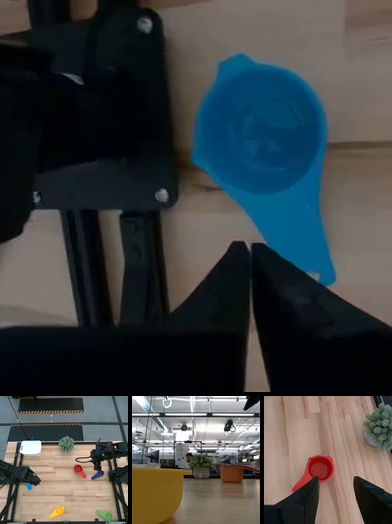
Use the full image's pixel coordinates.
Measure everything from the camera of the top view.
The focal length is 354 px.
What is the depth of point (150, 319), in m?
0.266
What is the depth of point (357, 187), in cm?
22.5
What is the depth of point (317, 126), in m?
0.188
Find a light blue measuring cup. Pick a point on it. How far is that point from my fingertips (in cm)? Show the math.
Where the fingertips would meet: pixel (253, 261), depth ≈ 11.0 cm
Light blue measuring cup: pixel (263, 120), depth ≈ 20.3 cm
Forward = object depth - fingertip depth = 20.3 - 11.0 = 9.3 cm
Right of the fingertips ≈ 1.4 cm
Down from the fingertips ≈ -6.5 cm
Total distance = sqrt(forward^2 + right^2 + down^2) = sqrt(9.3^2 + 1.4^2 + (-6.5)^2) = 11.4 cm
